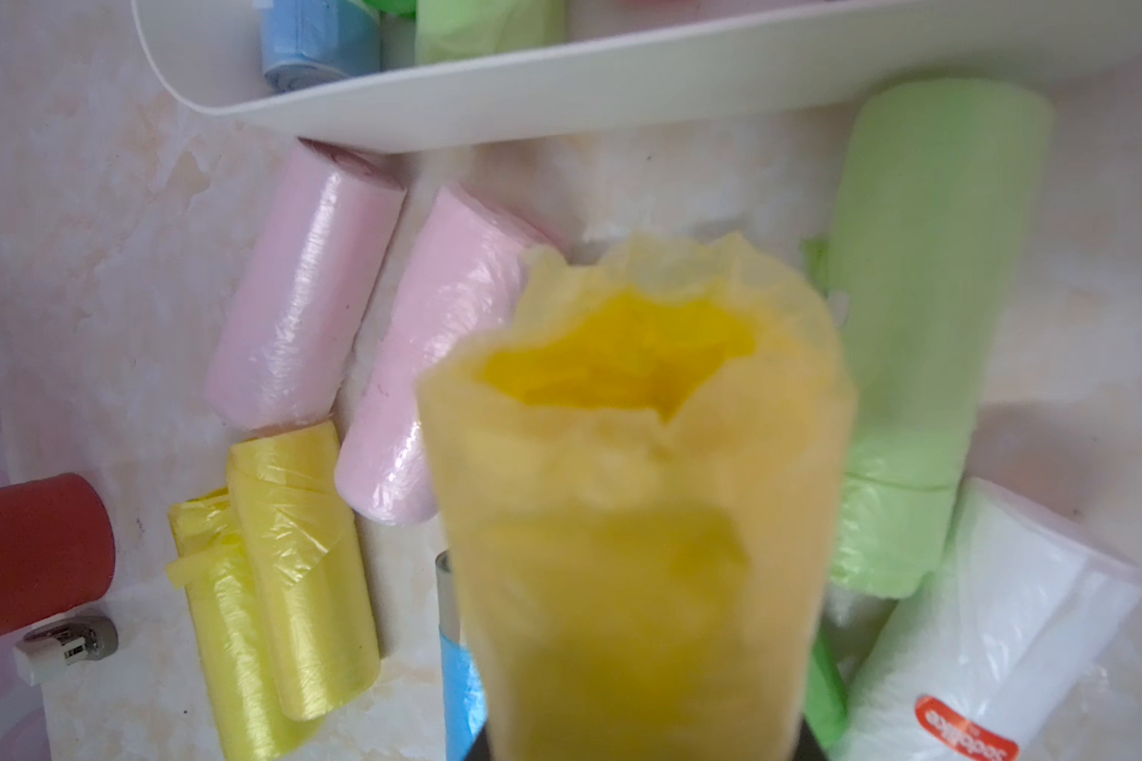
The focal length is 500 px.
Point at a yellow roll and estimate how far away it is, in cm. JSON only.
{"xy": [296, 517], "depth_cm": 23.6}
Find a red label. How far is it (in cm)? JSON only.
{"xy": [954, 730], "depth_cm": 14.7}
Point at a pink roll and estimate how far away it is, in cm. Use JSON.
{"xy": [302, 297], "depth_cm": 21.9}
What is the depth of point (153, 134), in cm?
31.0
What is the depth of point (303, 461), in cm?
24.1
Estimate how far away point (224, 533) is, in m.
0.247
